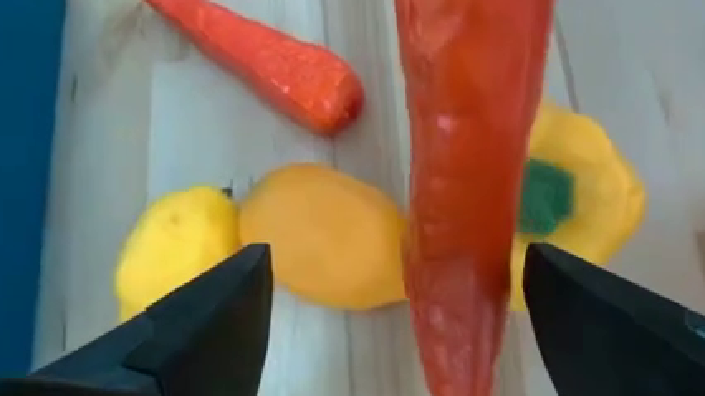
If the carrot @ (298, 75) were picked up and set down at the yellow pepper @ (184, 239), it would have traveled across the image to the left.
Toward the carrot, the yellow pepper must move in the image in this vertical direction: up.
